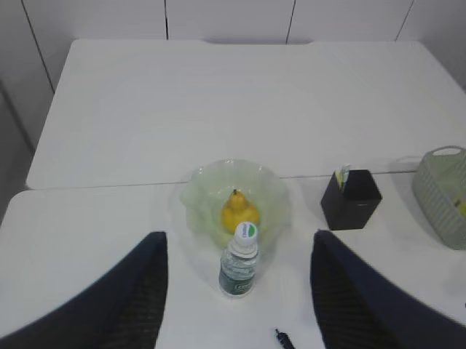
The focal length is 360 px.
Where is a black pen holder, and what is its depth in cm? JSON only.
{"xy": [348, 207], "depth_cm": 67.1}
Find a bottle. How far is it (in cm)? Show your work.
Pixel: (238, 261)
Edge pixels: (221, 256), (256, 262)
Apparent span = √((256 - 221)² + (262 - 256)²) = 36 px
Actual span ≈ 5.7 cm
Distance from the camera = focal length · actual span / apparent span = 360 · 5.7 / 36 = 57.0 cm
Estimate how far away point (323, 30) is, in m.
1.225
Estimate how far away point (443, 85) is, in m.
1.123
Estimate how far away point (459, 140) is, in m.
0.953
